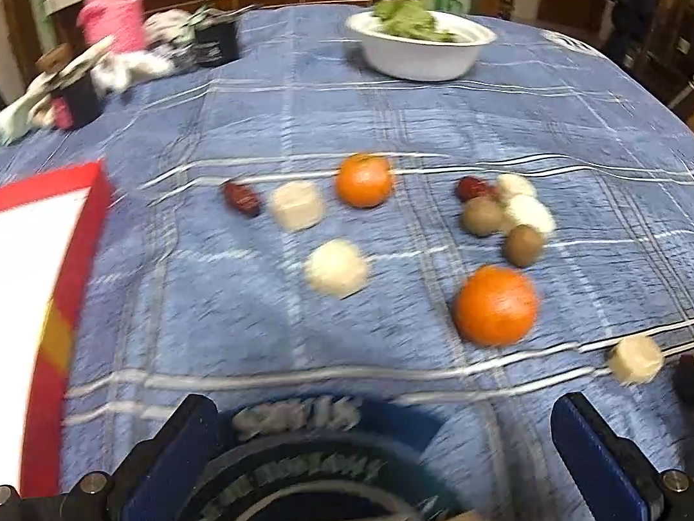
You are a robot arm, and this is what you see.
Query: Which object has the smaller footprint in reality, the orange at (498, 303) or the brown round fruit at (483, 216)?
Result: brown round fruit
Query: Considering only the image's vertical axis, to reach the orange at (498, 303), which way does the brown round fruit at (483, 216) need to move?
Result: down
